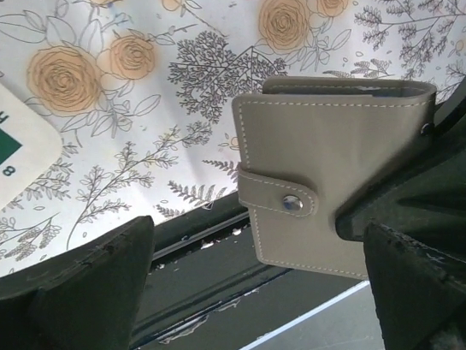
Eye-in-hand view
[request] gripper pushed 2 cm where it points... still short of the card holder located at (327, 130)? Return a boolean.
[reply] true
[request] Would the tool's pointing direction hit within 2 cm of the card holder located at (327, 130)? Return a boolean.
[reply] false
